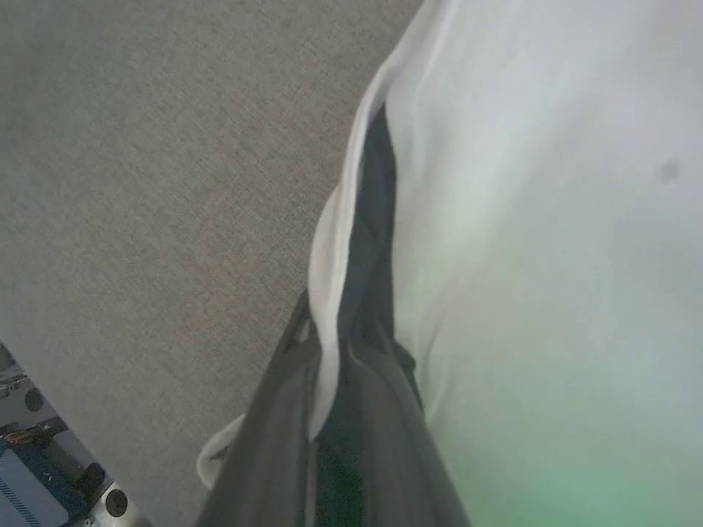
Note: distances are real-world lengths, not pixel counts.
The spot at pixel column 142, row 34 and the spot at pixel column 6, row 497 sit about 61.9 cm from each other.
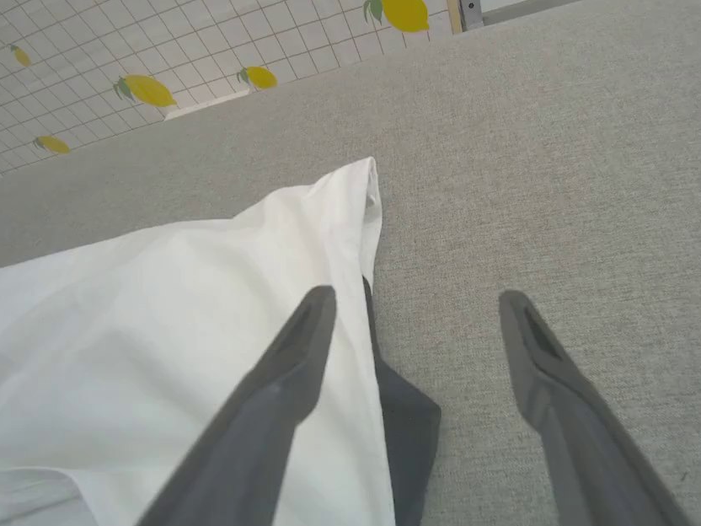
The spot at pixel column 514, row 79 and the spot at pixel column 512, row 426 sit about 23.5 cm from each other.
